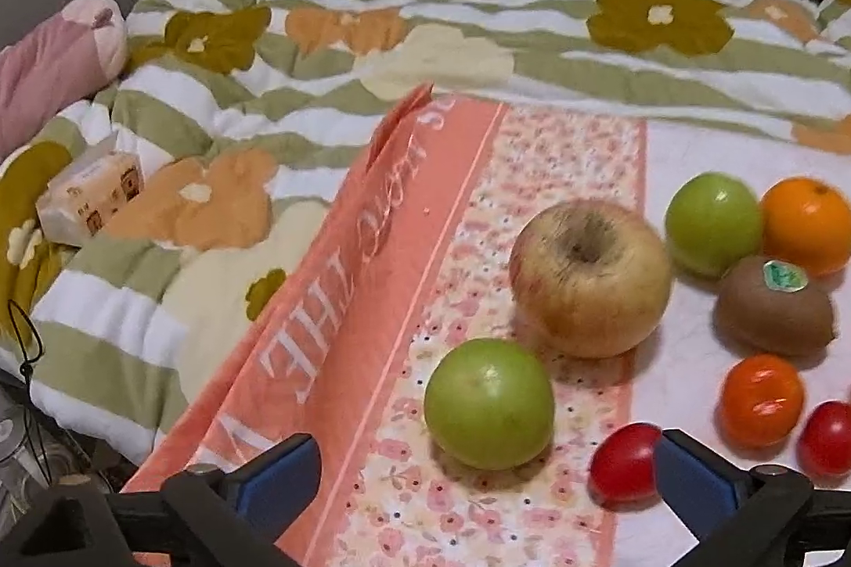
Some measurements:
(1) Estimate the width of the green apple located at (487, 398): is it above 0.07 m?
(A) Yes (B) No
Solution: B
(2) Which way, left or right, should the green apple located at (487, 398) be dragged across the image to reach the small orange located at (761, 394)?
(A) left (B) right
Solution: B
